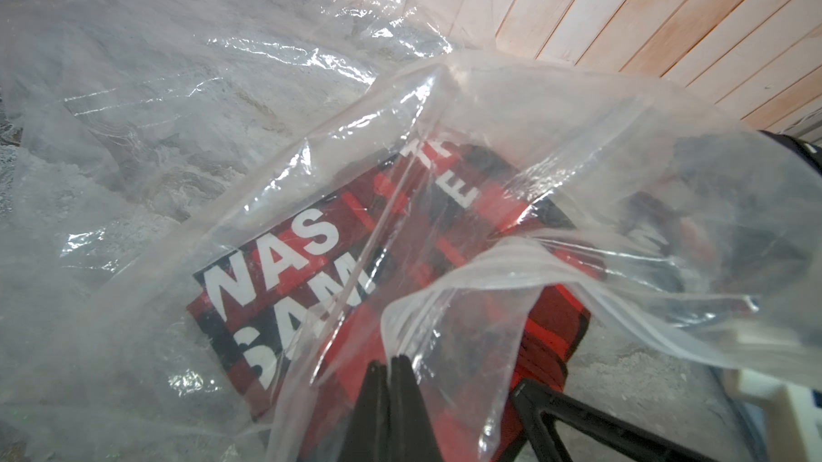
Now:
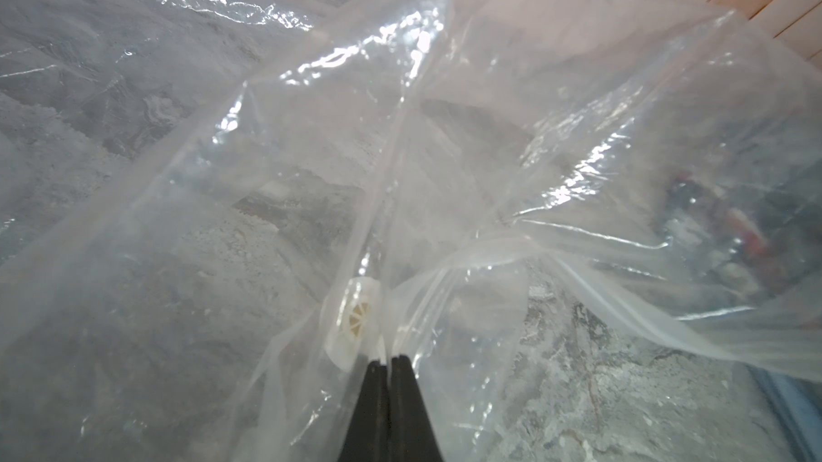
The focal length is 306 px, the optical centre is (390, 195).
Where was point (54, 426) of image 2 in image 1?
[96, 447]
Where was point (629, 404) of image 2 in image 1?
[596, 399]
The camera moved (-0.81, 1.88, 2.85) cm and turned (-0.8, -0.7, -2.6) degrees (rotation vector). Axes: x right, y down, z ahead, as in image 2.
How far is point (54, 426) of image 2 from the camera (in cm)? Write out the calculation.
Match in image 1: (96, 447)
Lens distortion: small, but non-square pixels can throw off triangulation
Depth by eye ~ 13.9 cm
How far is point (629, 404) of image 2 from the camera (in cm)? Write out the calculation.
Match in image 1: (596, 399)
Lens distortion: small, but non-square pixels can throw off triangulation
Depth by eye ~ 21.2 cm
